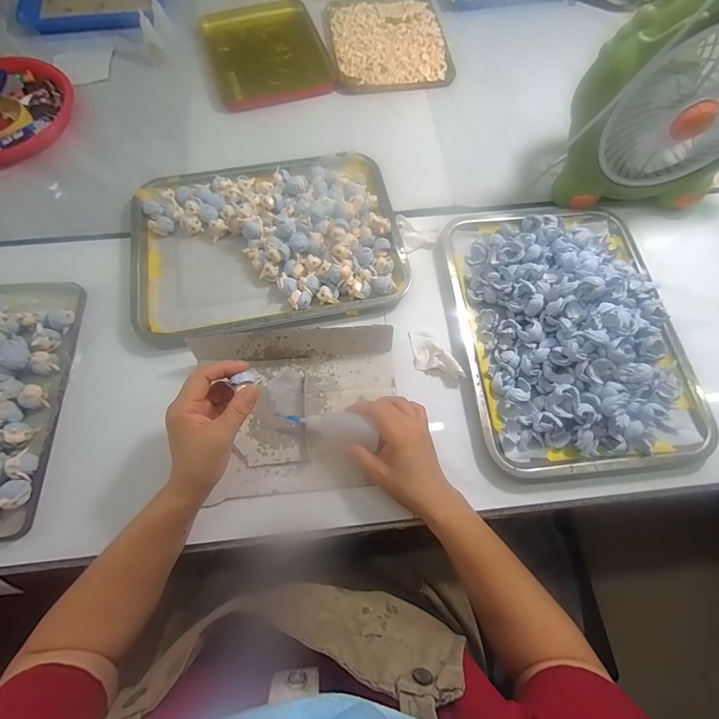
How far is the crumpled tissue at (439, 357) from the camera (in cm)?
45.9
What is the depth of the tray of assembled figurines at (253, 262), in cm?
50.6
